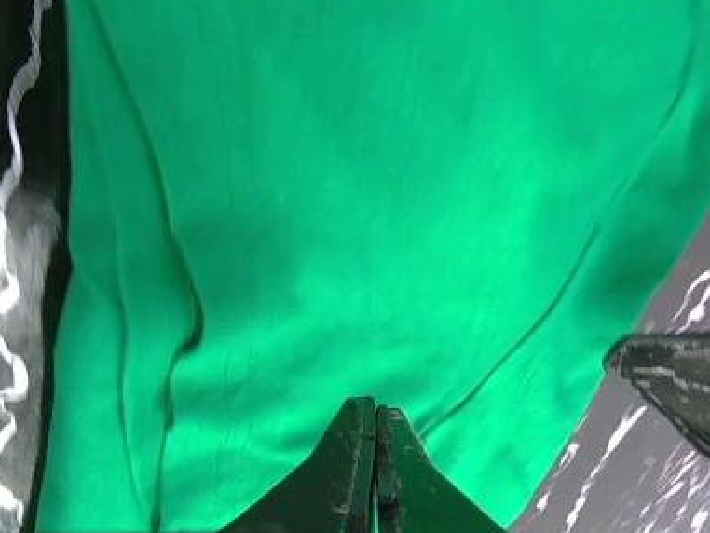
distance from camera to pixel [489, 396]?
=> around 23 cm
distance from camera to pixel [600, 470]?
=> around 36 cm
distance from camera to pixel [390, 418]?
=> around 12 cm
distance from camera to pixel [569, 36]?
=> around 17 cm
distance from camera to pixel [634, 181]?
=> around 21 cm
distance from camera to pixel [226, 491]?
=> around 19 cm
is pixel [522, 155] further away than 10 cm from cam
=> yes
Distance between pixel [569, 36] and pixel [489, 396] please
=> around 11 cm
